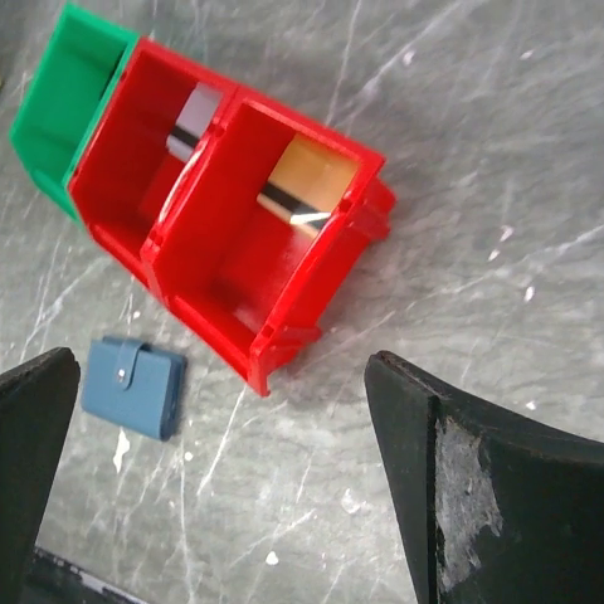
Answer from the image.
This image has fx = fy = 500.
Give me the range from the camera to the blue card holder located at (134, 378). [cm] 44.5 cm.
Which side of the fingers is the blue card holder on, and how far over (cm)? 9.2 cm to the left.
